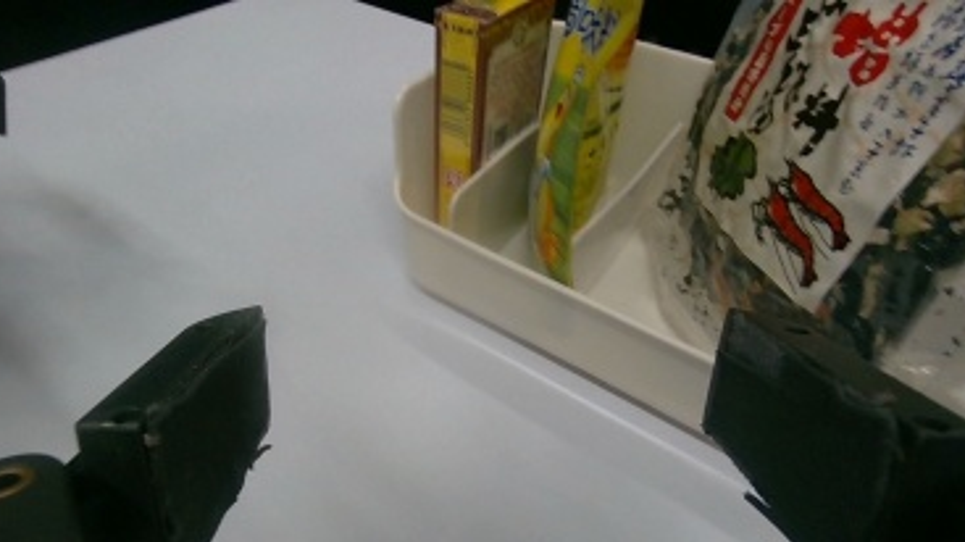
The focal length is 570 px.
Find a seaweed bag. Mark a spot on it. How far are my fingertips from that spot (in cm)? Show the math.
Where the fingertips would meet: pixel (475, 348), depth ≈ 11.2 cm
Seaweed bag: pixel (585, 98), depth ≈ 20.1 cm
Ahead = object depth - fingertip depth = 20.1 - 11.2 = 8.9 cm
Right of the fingertips ≈ 4.6 cm
Down from the fingertips ≈ -8.3 cm
Distance = sqrt(ahead^2 + right^2 + down^2) = sqrt(8.9^2 + 4.6^2 + (-8.3)^2) = 13.0 cm
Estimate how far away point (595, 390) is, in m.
0.246
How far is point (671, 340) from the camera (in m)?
0.202
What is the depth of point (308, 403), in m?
0.239
